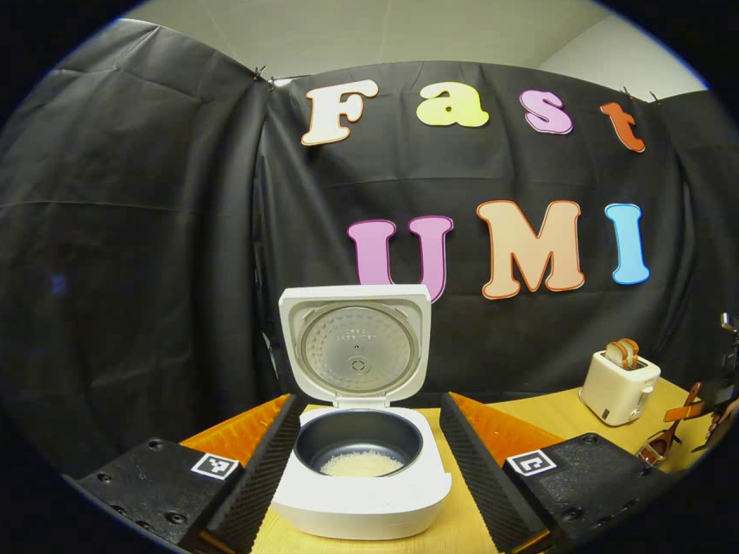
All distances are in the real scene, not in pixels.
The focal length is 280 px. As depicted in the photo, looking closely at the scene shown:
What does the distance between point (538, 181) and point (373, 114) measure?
1.873ft

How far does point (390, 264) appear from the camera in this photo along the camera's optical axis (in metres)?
0.771

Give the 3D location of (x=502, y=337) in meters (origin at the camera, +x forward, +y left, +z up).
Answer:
(0.699, -0.377, -0.195)

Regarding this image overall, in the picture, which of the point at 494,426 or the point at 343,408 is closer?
the point at 494,426

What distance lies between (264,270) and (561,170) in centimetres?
96.6

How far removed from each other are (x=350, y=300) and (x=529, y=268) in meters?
0.539

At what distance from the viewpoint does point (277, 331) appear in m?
0.805

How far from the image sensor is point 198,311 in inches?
23.14

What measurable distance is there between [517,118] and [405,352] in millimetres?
830

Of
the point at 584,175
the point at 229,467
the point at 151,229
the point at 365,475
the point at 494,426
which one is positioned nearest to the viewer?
the point at 229,467

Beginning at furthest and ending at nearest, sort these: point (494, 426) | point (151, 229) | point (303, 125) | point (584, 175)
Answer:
point (303, 125)
point (584, 175)
point (151, 229)
point (494, 426)

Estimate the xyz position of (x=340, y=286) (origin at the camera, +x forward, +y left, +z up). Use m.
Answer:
(0.409, 0.043, -0.017)

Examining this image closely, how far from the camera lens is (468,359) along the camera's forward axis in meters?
0.720

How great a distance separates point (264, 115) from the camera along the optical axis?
2.639 feet

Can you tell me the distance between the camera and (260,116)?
783 mm

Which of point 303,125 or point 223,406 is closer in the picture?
point 223,406

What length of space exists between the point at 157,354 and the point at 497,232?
88.4 cm

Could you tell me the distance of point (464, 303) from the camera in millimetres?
714

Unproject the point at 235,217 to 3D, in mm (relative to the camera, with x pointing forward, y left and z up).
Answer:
(703, 382, 191)

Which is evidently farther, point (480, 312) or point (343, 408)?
point (480, 312)

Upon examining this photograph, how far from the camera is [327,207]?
0.807 m

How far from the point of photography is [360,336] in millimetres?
425

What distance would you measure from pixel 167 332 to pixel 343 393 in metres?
0.403
